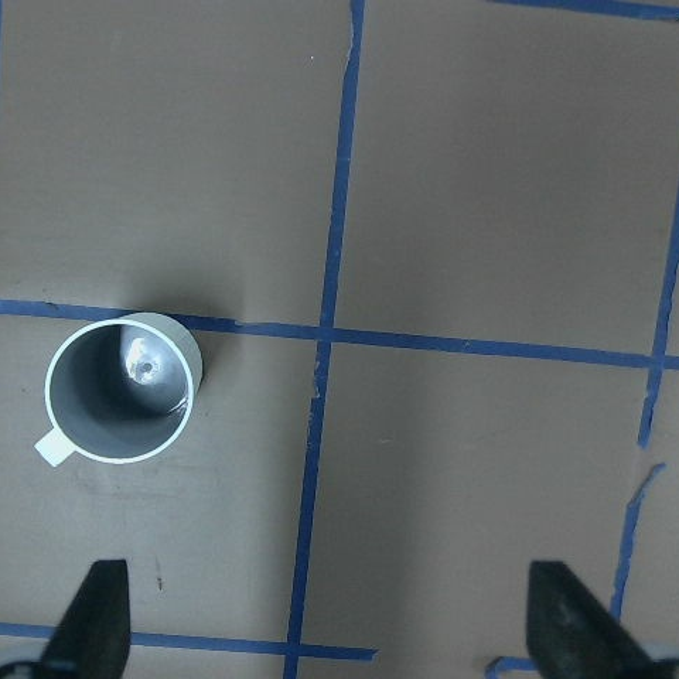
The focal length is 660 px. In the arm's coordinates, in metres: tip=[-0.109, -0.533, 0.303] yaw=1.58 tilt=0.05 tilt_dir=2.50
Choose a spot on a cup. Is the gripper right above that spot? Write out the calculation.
Cup: pixel (122, 378)
Where the gripper would land: (280, 392)
Gap right in the picture ≈ -0.111 m
Gap up in the picture ≈ 0.013 m
Picture right, in the arm's axes = (cos(yaw), sin(yaw)) = (cos(1.58), sin(1.58)) = (-0.009, 1.000)
Picture up, in the arm's axes = (-sin(yaw), cos(yaw)) = (-1.000, -0.009)
Move = gap right × picture right + gap up × picture up = -0.111 × (-0.009, 1.000) + 0.013 × (-1.000, -0.009) = (-0.012, -0.111) m
Target = tip + move = (-0.109, -0.533) + (-0.012, -0.111) = (-0.121, -0.644) m
Distance to move = √((-0.012)² + (-0.111)²) = 0.112 m
Lined up (within 0.02 m)? 0.112 ≥ 0.02, so no
